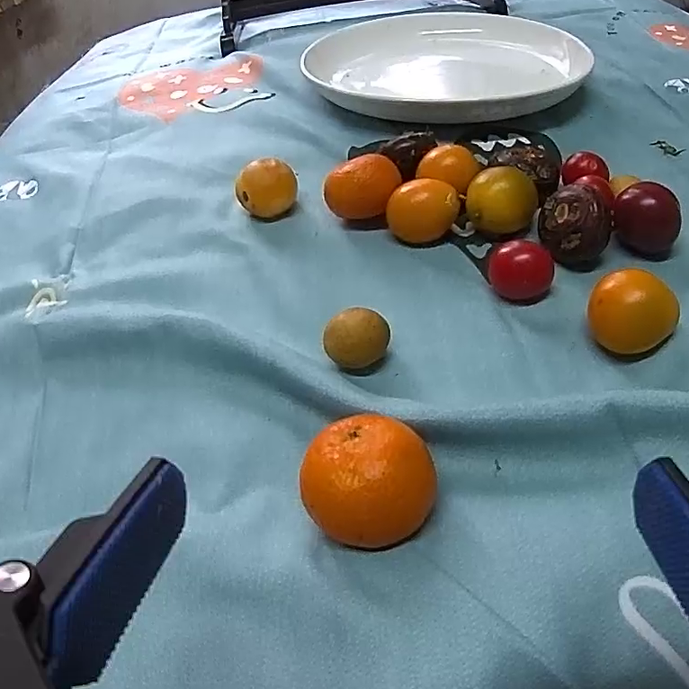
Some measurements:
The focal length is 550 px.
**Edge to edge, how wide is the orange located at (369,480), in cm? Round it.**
I'd say 4 centimetres.

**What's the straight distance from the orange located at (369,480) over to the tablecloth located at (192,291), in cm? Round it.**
Best guess: 17 centimetres.

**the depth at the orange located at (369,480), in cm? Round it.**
16 centimetres or so.

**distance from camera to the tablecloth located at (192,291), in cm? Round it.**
28 centimetres or so.

